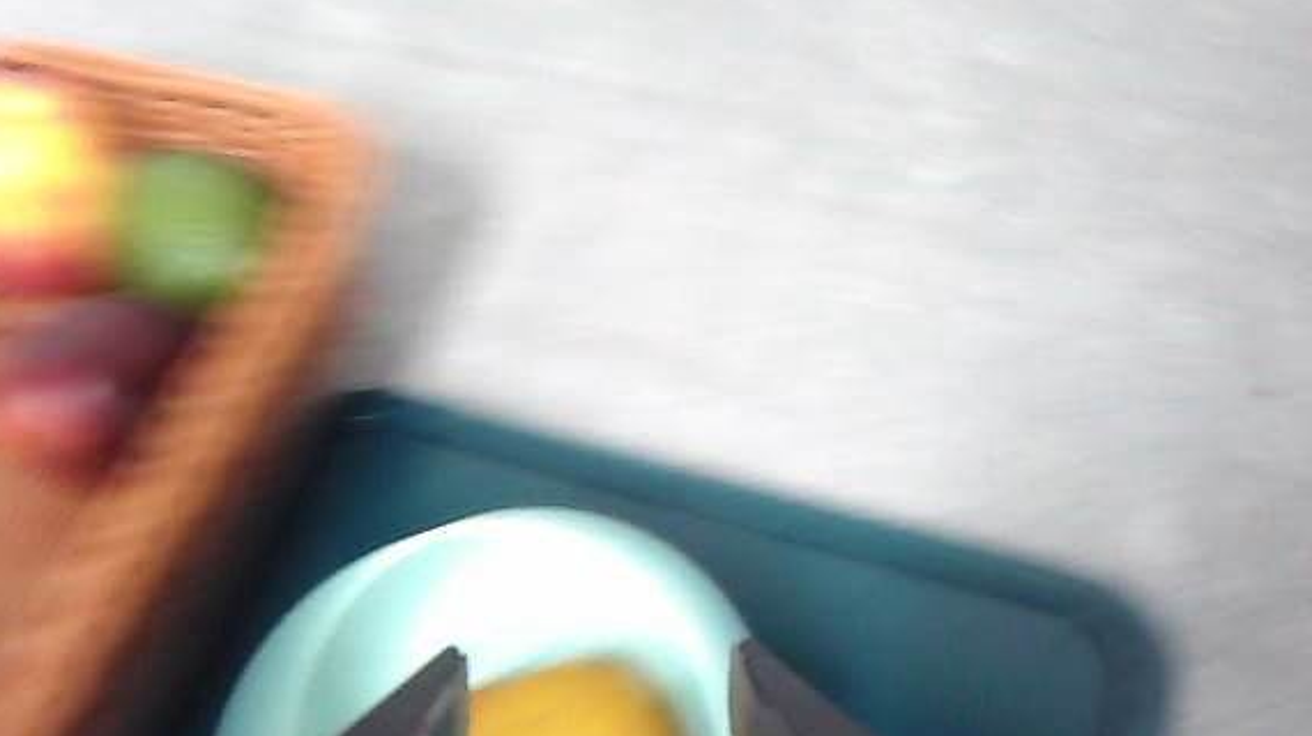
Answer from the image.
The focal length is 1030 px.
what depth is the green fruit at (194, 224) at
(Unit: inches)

About 12.4 in.

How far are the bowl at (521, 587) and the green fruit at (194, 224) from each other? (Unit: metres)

About 0.151 m.

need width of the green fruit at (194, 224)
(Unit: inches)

About 1.7 in.

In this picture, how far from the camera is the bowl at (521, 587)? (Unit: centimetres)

About 27.6 cm.

